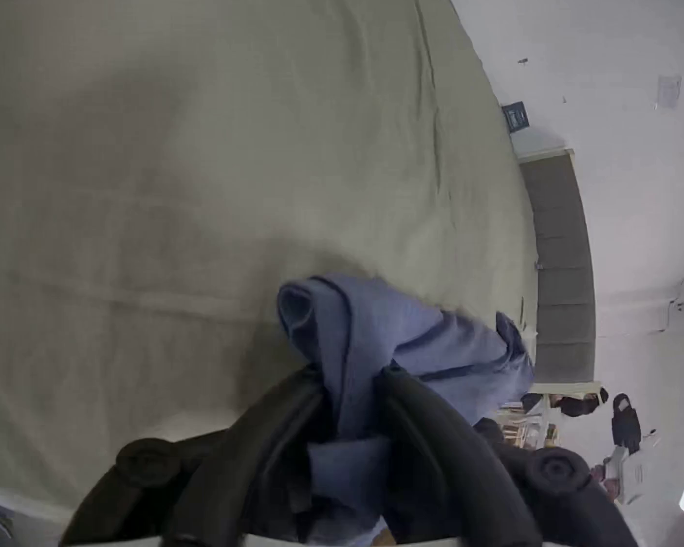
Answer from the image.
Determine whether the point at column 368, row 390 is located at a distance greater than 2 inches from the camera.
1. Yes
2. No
1.
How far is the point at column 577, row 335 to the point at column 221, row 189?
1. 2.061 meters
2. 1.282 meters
2.
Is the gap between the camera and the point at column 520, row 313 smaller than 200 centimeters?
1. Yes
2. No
1.
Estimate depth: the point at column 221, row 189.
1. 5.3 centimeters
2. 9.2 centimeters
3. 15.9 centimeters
2.
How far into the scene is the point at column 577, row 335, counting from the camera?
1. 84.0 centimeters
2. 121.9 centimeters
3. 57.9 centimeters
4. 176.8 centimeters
1.
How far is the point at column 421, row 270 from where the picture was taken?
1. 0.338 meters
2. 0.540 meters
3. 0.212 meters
3.
